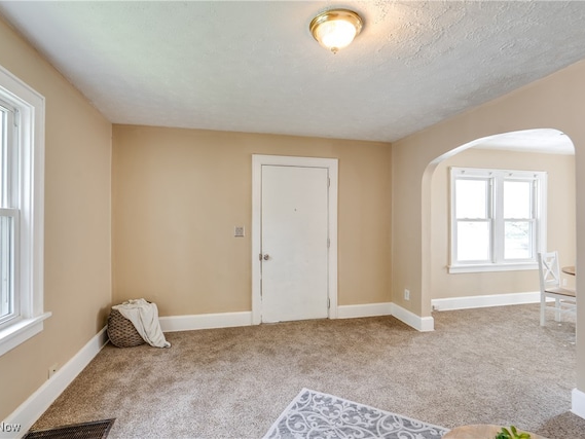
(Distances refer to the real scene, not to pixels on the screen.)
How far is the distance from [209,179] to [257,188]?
0.60 metres

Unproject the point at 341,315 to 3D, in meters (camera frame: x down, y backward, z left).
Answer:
(1.28, -3.88, -0.66)

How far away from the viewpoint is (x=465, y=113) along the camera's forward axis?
2830 millimetres

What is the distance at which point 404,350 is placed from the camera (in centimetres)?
292

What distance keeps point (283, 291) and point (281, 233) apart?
74 centimetres

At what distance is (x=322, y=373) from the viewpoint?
8.09 feet

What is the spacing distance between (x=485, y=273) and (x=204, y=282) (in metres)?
4.09

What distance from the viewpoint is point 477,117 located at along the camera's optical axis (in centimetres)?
270

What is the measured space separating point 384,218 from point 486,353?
1.91m

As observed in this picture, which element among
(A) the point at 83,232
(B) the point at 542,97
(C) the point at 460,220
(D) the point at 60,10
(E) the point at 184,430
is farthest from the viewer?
(C) the point at 460,220

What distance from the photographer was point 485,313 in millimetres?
4060

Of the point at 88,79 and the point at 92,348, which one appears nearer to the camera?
the point at 88,79

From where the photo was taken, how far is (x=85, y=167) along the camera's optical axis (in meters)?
2.60

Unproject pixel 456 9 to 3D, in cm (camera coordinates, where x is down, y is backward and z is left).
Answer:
(-105, -145, -82)

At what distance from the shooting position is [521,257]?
457 centimetres

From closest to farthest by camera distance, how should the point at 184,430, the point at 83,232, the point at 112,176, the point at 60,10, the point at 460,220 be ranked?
the point at 60,10 < the point at 184,430 < the point at 83,232 < the point at 112,176 < the point at 460,220

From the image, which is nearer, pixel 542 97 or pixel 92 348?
pixel 542 97

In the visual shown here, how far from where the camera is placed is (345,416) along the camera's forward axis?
1.92 meters

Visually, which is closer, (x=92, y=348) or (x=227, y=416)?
(x=227, y=416)

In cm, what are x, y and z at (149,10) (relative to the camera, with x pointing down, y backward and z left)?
(-105, -145, 72)

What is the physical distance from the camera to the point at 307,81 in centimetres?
223

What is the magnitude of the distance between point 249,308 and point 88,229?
1945 millimetres

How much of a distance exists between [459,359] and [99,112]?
4252mm
